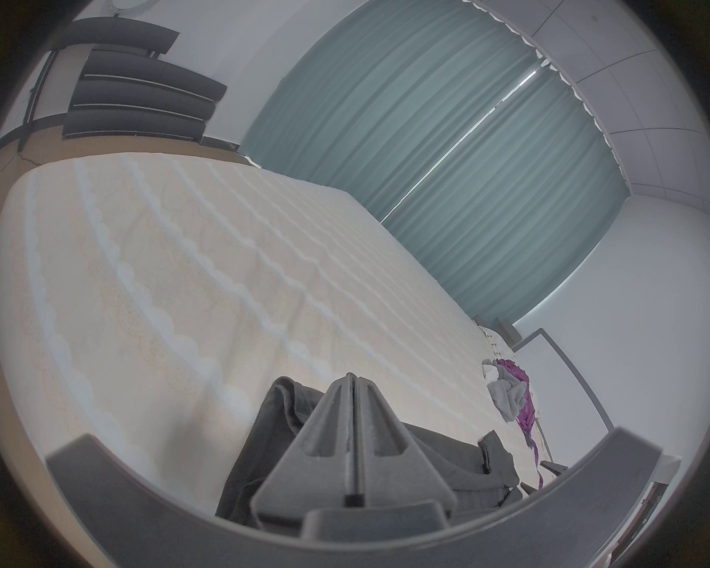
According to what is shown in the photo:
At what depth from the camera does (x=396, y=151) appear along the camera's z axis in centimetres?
134.7

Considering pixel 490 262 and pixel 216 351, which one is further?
pixel 490 262

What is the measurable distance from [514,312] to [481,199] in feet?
3.947

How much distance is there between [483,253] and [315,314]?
1756mm

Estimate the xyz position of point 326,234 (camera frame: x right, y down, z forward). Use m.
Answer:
(-0.066, -0.117, 0.442)

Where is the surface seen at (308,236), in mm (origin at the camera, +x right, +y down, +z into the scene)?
(-92, -96, 374)

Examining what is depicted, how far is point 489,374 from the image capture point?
1.913ft

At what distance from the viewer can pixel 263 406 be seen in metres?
0.123

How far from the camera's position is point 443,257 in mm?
1567

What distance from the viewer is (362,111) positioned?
1.271 m

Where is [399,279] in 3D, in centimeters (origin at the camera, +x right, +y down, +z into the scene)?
(14.8, -1.8, 61.8)

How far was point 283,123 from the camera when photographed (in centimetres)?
142.6

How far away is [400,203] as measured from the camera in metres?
1.484

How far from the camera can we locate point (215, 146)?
1.388 metres

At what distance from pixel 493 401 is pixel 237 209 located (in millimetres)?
865

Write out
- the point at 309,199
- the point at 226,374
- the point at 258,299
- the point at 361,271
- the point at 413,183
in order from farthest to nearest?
1. the point at 413,183
2. the point at 309,199
3. the point at 361,271
4. the point at 258,299
5. the point at 226,374

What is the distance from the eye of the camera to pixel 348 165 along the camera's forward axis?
1.463 m

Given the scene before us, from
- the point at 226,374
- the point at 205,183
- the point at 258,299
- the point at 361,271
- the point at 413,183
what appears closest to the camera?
the point at 226,374

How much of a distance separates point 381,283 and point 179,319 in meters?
0.408

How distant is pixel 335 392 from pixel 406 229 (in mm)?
1618

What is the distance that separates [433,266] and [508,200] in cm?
90.1

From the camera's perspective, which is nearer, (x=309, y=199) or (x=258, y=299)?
(x=258, y=299)

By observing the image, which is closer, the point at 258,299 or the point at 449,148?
the point at 258,299
